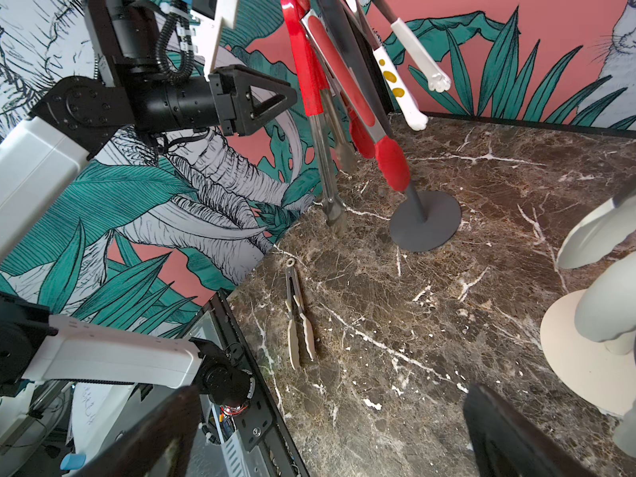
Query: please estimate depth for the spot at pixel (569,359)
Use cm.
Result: approx. 31 centimeters
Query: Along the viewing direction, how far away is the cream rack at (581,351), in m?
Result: approx. 0.31 meters
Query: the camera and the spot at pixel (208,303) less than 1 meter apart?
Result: yes
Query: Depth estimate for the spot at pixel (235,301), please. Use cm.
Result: approx. 72 centimeters
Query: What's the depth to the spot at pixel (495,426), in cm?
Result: approx. 7 centimeters
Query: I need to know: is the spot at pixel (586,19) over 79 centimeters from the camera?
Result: no
